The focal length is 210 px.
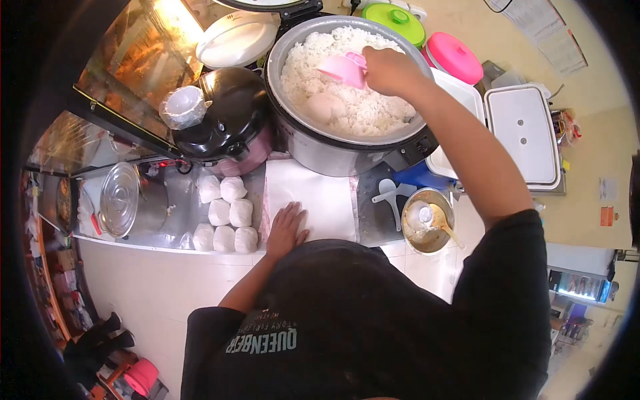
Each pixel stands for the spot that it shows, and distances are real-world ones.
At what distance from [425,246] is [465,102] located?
489 mm

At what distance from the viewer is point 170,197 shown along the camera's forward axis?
1.735 ft

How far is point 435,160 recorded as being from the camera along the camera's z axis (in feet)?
1.407

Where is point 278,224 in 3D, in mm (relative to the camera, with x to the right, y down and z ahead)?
(-161, 69, 564)

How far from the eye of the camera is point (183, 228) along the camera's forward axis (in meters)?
0.525

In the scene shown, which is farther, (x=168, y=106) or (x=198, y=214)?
(x=198, y=214)

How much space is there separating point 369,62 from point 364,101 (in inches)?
5.28

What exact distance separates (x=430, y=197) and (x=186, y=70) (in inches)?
35.42

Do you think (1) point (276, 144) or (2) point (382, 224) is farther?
(2) point (382, 224)

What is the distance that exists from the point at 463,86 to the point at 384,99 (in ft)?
1.093

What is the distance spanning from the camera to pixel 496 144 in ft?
0.638

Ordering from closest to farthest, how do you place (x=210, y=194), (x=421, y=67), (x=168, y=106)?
(x=168, y=106) → (x=421, y=67) → (x=210, y=194)

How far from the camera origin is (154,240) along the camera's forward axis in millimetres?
504

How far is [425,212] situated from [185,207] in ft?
2.581

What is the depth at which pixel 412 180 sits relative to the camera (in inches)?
25.26

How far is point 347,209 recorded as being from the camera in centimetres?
62.3

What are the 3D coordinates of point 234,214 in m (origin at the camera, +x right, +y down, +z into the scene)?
(-0.282, 0.039, 0.529)

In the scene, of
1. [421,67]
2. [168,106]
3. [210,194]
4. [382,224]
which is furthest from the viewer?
[382,224]

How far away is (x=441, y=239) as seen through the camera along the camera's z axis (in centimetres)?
63.4

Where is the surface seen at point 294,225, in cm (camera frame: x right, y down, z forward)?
(-11.3, 7.2, 56.5)

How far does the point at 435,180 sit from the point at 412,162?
31.1 centimetres

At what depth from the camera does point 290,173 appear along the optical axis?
0.615 metres

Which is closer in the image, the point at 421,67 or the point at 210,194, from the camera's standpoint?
the point at 421,67
